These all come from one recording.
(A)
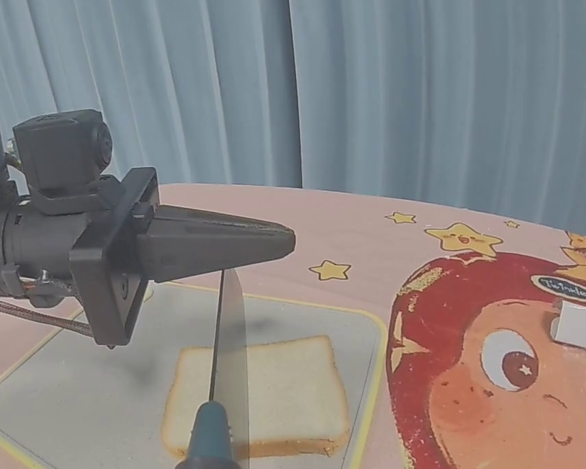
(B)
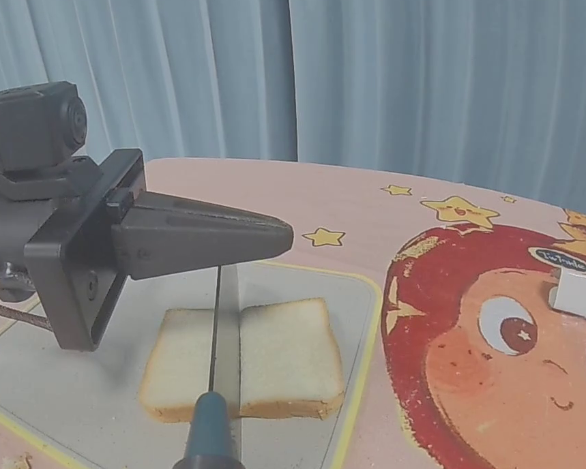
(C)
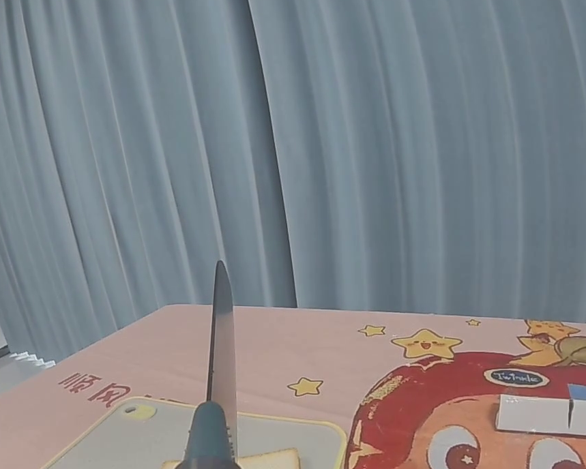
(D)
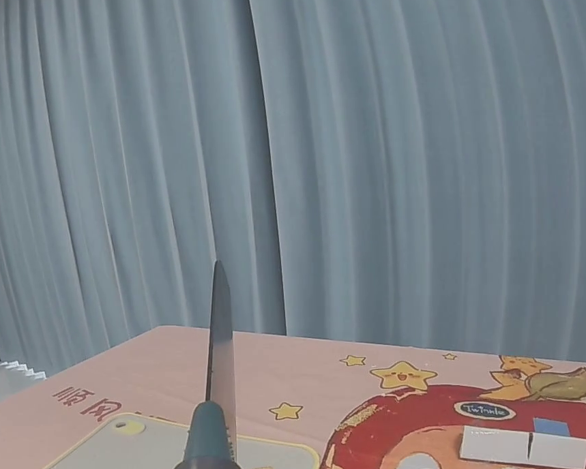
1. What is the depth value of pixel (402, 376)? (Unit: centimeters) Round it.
44 cm
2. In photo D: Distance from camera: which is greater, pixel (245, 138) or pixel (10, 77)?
pixel (10, 77)
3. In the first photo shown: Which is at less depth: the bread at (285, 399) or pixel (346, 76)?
the bread at (285, 399)
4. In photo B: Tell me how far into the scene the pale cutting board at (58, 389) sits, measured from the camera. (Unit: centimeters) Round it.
16 cm
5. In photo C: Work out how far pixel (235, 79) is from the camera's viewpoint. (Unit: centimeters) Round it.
107 cm
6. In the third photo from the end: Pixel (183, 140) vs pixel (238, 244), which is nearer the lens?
pixel (238, 244)
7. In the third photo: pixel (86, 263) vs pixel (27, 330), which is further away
pixel (27, 330)
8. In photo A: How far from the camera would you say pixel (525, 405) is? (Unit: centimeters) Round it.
18 cm
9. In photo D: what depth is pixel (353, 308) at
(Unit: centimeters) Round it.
106 cm
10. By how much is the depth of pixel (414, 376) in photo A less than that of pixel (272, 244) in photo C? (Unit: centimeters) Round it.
94 cm
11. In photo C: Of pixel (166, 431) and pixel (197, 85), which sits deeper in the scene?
pixel (197, 85)
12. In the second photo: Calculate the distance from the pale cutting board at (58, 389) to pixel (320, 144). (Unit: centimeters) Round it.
96 cm
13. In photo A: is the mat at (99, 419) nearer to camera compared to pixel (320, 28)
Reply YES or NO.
YES
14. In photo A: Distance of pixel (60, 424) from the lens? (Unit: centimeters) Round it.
16 cm
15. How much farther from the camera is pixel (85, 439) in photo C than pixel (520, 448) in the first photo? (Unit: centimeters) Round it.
12 cm
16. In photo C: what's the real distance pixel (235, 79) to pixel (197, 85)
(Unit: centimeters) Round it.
16 cm
